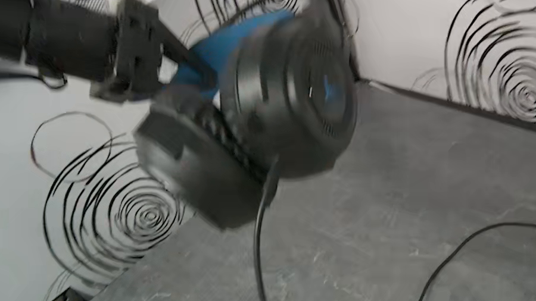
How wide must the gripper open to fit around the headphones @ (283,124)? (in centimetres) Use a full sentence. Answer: The headphones @ (283,124) is approximately 7.6 cm in width.
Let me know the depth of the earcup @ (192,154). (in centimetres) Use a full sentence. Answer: The distance from the camera to the earcup @ (192,154) is 23.4 cm.
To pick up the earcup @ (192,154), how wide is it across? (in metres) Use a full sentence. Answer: Measured across, the earcup @ (192,154) comes to 0.048 m.
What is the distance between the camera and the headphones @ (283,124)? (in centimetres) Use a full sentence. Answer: Looking through the camera, the headphones @ (283,124) is about 23.5 cm away.
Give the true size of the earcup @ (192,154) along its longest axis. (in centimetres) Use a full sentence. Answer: The estimate for the length of the earcup @ (192,154) is 8.3 cm.
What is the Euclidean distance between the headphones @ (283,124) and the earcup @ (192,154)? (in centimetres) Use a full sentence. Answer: The straight-line distance between the headphones @ (283,124) and the earcup @ (192,154) is 5.6 cm.
